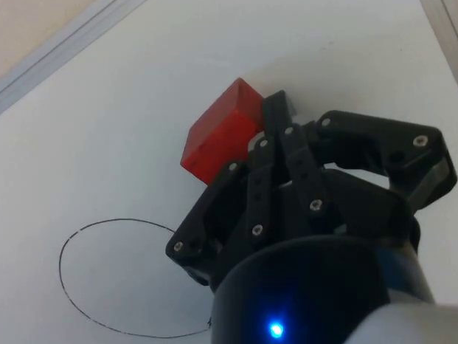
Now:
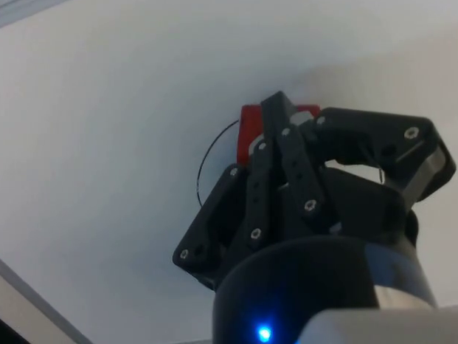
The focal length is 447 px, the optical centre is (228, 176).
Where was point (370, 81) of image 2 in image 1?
[149, 191]
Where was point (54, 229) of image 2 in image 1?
out of view
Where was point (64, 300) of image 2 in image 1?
out of view
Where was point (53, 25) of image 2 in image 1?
out of view
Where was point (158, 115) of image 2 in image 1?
[10, 247]
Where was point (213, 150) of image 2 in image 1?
[64, 263]
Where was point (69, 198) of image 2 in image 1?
out of view
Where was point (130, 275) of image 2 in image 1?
out of view
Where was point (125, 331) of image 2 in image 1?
out of view
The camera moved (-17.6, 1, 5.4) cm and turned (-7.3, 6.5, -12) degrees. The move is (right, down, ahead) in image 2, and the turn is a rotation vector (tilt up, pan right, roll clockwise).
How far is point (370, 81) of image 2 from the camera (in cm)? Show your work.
In image 1: (149, 191)
Lens distortion: small
Without the rotation = (149, 191) rotated by (7.3, -6.5, 12) degrees = (100, 111)
Disparity in x = 100 - 370 = -270 px
Pixels from centre = 100 - 228 = -128 px
Depth = (focal length * move right - pixels from centre * move ahead) / disparity = (447 * (-17.6) - (-128) * 5.4) / (-270) = (-7867.2 - (-691.2)) / (-270) = -7176 / (-270) = 26.6 cm
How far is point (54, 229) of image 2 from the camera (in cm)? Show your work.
In image 1: out of view, so can't triangulate
Depth by eye ~ 38.0 cm
